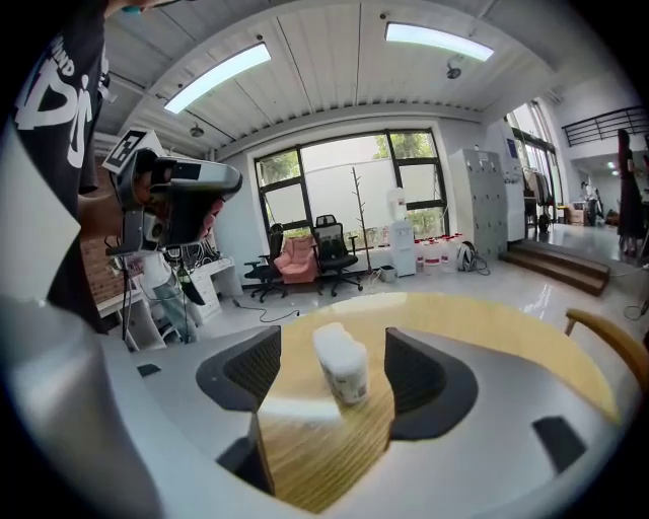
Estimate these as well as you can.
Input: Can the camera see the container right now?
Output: yes
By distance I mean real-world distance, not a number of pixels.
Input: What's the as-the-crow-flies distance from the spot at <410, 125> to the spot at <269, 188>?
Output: approximately 2.99 m
